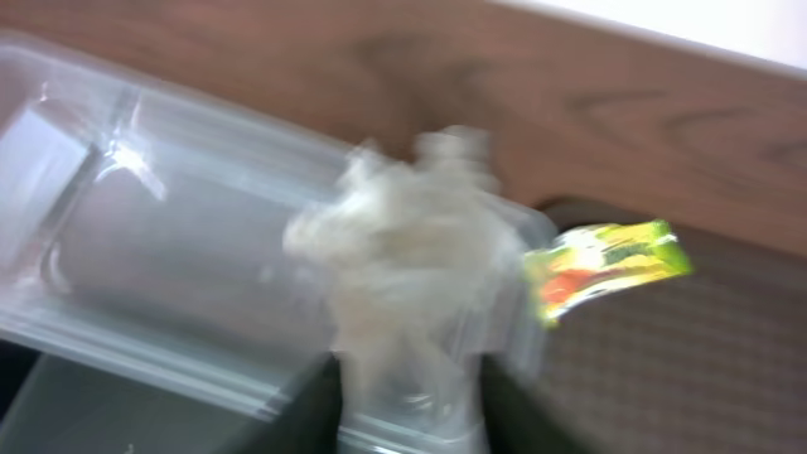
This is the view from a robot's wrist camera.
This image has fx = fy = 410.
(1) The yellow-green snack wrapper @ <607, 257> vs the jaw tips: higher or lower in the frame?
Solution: higher
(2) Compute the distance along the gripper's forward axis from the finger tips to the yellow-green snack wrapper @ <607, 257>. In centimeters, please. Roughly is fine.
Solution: 20
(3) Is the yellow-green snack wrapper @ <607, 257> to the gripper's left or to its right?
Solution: right
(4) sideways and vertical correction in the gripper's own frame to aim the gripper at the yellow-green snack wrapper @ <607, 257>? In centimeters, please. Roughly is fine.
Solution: 15 to the right, then 8 down
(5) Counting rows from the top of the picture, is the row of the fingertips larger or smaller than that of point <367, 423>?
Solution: smaller
